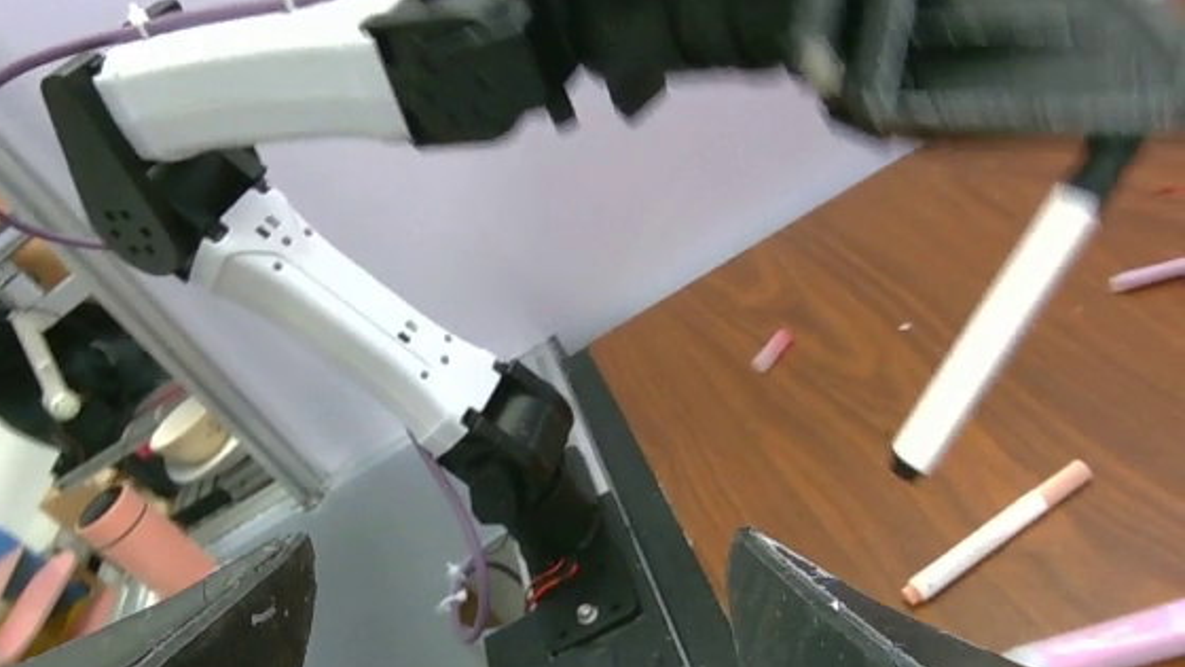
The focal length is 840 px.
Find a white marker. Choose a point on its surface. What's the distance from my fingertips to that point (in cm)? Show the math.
Where the fingertips would meet: at (516, 549), depth ≈ 14.9 cm
White marker: at (934, 579), depth ≈ 45.2 cm
Forward = object depth - fingertip depth = 45.2 - 14.9 = 30.3 cm
Right of the fingertips ≈ 22.5 cm
Down from the fingertips ≈ 5.3 cm
Total distance = sqrt(forward^2 + right^2 + down^2) = sqrt(30.3^2 + 22.5^2 + 5.3^2) = 38.1 cm
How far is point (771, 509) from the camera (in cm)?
56.0
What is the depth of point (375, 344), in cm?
51.1
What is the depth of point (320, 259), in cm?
50.8
